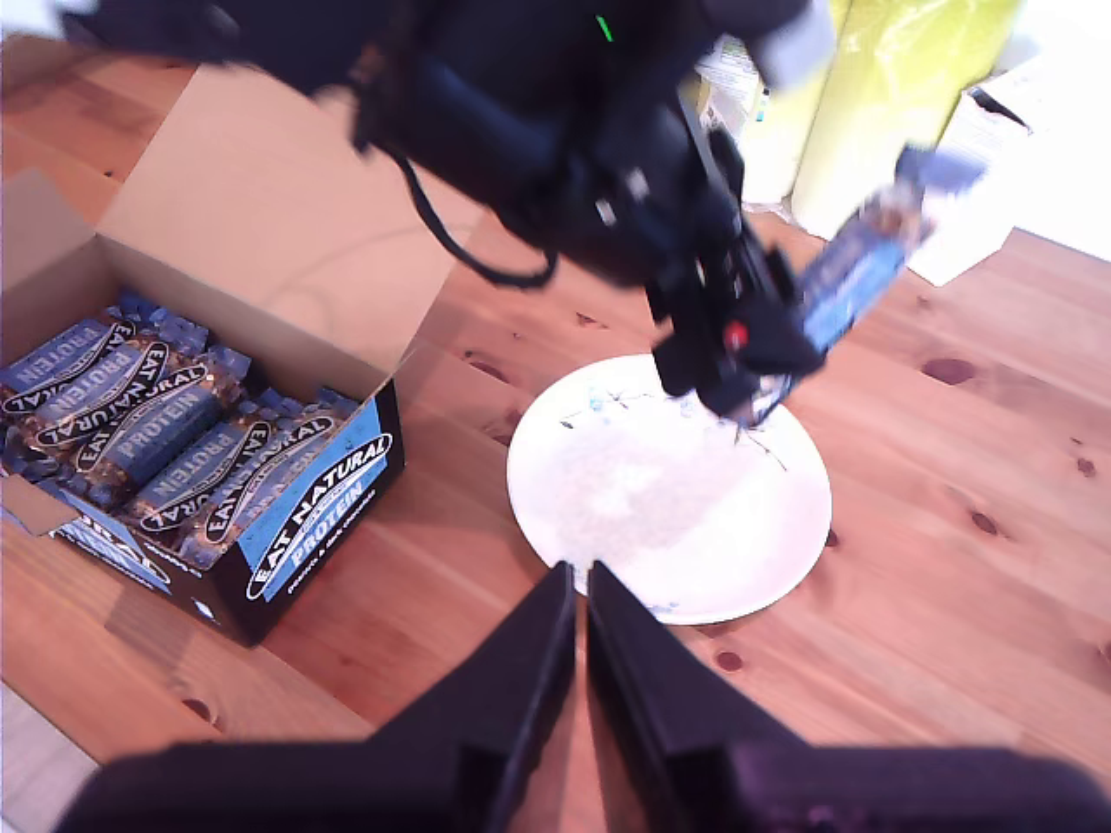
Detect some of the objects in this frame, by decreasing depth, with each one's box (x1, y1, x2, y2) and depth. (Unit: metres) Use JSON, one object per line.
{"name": "yellow plastic package", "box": [792, 0, 1021, 238], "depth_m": 0.572}
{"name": "white box", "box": [908, 59, 1052, 286], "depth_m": 0.558}
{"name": "white plate", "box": [507, 356, 832, 625], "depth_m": 0.480}
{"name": "open cardboard box", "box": [0, 69, 451, 644], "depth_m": 0.472}

